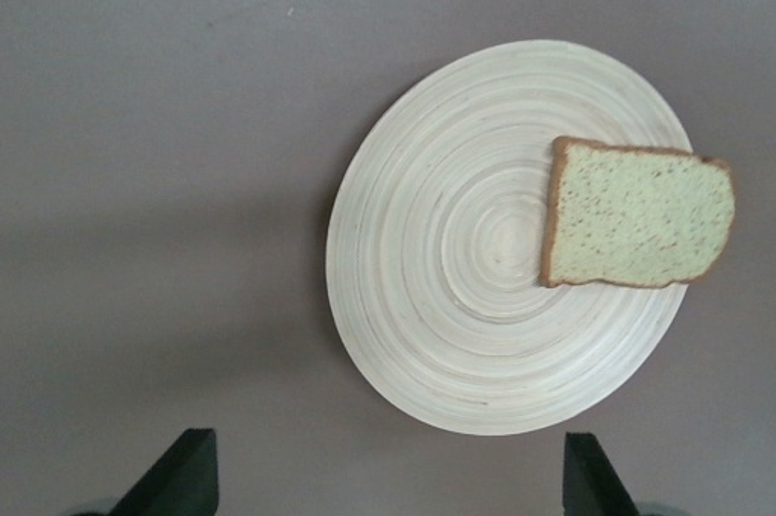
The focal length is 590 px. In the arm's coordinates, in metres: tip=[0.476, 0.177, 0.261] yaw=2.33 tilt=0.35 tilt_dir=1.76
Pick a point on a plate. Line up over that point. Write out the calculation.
Plate: pixel (447, 320)
Where the gripper would land: (303, 213)
Offset right in the picture: about 0.100 m
Offset up in the picture: about -0.089 m
Picture right, in the arm's axes = (cos(yaw), sin(yaw)) = (cos(2.33), sin(2.33)) = (-0.688, 0.725)
Picture up, in the arm's axes = (-sin(yaw), cos(yaw)) = (-0.725, -0.688)
Move = offset right * picture right + offset up * picture up = 0.100 * (-0.688, 0.725) + (-0.089) * (-0.725, -0.688) = (-0.004, 0.134) m
New position = tip + move = (0.476, 0.177) + (-0.004, 0.134) = (0.472, 0.311) m
Distance to move = sqrt((-0.004)^2 + 0.134^2) = 0.134 m
Already lined up (within 0.02 m)? 0.134 >= 0.02, so no
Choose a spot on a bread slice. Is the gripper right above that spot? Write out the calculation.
Bread slice: pixel (640, 216)
Where the gripper would land: (303, 213)
Offset right in the picture: about 0.245 m
Offset up in the picture: about -0.013 m
Picture right, in the arm's axes = (cos(yaw), sin(yaw)) = (cos(2.33), sin(2.33)) = (-0.688, 0.725)
Picture up, in the arm's axes = (-sin(yaw), cos(yaw)) = (-0.725, -0.688)
Move = offset right * picture right + offset up * picture up = 0.245 * (-0.688, 0.725) + (-0.013) * (-0.725, -0.688) = (-0.159, 0.187) m
New position = tip + move = (0.476, 0.177) + (-0.159, 0.187) = (0.317, 0.364) m
Distance to move = sqrt((-0.159)^2 + 0.187^2) = 0.245 m
Lined up (within 0.02 m)? 0.245 >= 0.02, so no
